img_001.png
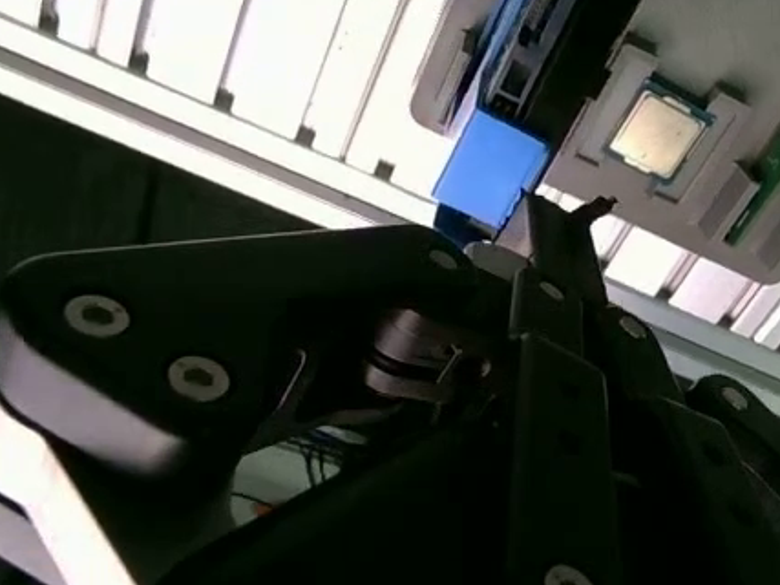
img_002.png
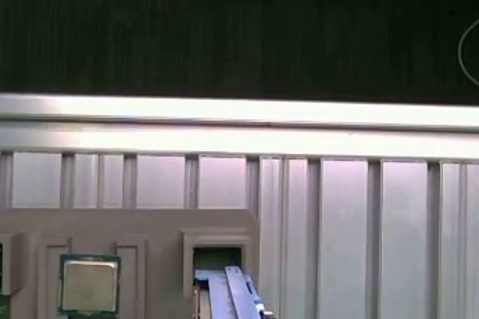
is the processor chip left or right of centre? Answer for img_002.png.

Left.

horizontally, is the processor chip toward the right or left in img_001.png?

Right.

